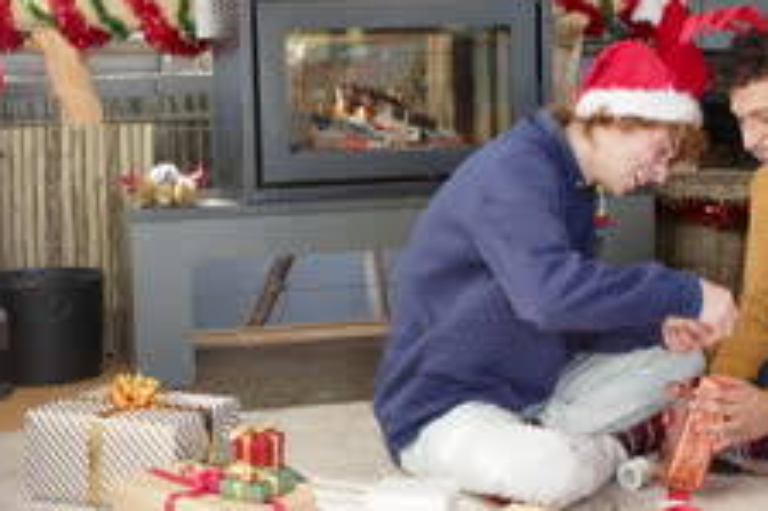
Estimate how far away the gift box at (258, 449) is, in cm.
209.0
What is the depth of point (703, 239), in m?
3.605
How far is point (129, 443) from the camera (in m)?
2.354
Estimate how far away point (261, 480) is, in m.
1.989
